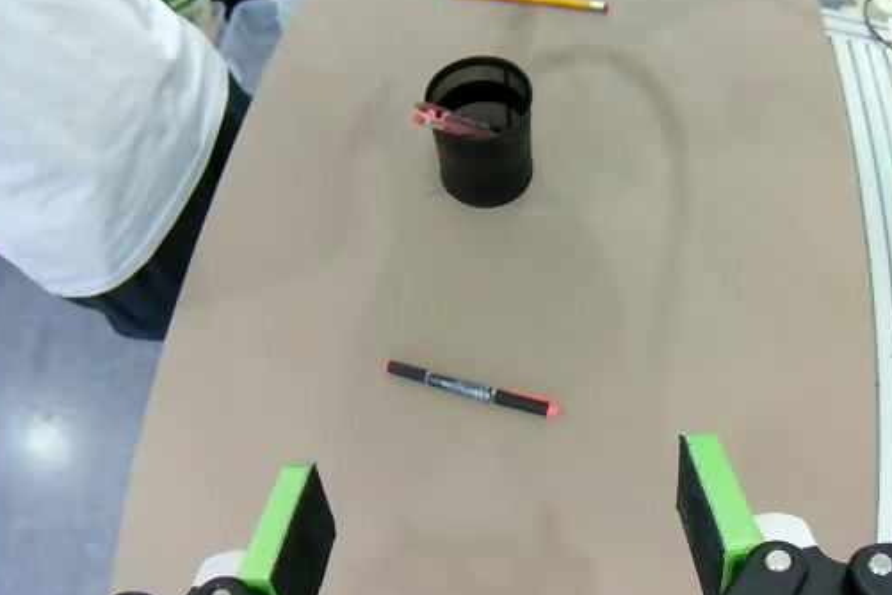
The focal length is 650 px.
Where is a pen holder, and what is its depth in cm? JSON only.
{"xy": [486, 89], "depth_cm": 51.1}
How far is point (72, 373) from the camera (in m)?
1.517
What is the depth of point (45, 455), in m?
1.431
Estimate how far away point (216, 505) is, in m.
0.461
